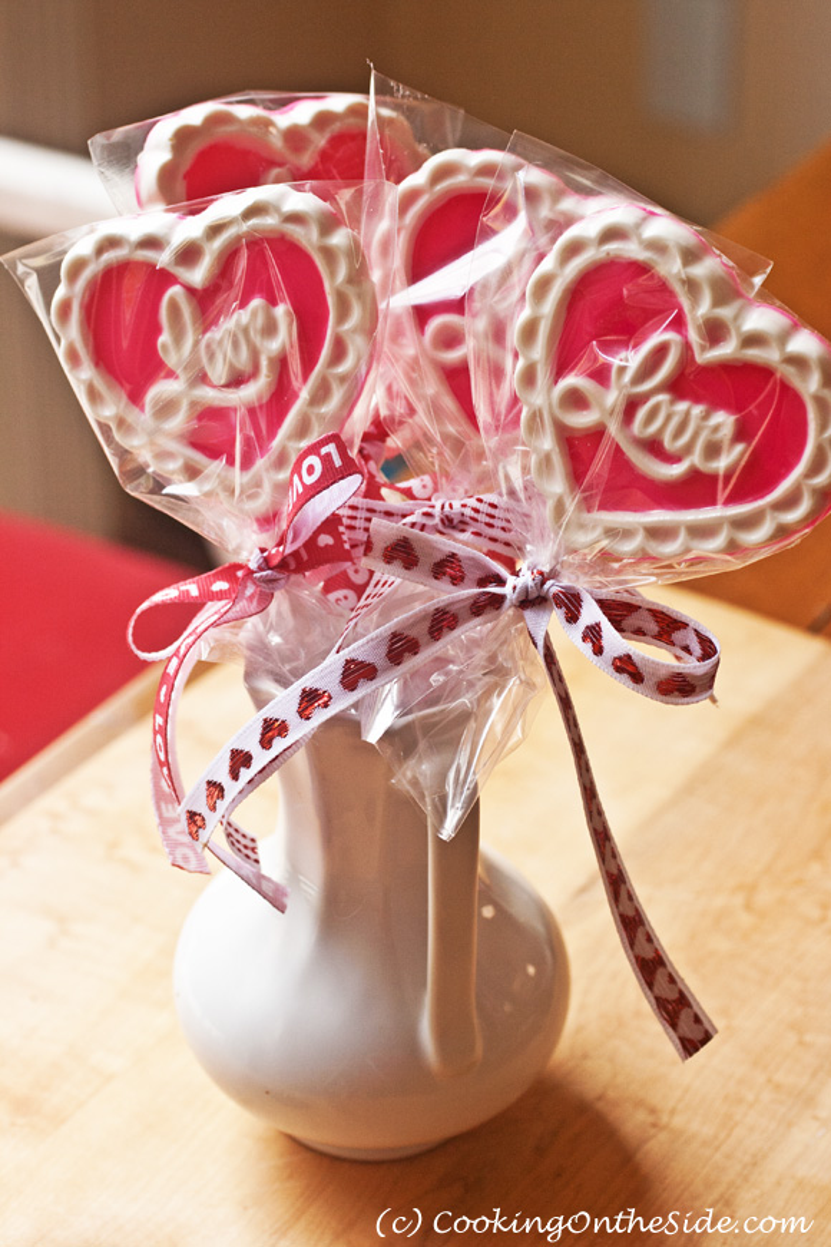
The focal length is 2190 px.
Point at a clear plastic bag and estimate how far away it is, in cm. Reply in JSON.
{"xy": [252, 146], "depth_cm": 53.8}
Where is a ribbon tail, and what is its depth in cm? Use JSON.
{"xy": [621, 886], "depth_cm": 52.2}
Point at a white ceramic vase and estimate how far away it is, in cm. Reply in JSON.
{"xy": [373, 966], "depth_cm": 53.0}
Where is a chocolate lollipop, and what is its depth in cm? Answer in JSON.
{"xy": [218, 341], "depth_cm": 50.8}
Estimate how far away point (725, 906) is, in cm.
64.5
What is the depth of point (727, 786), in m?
0.69
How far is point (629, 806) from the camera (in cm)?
68.6
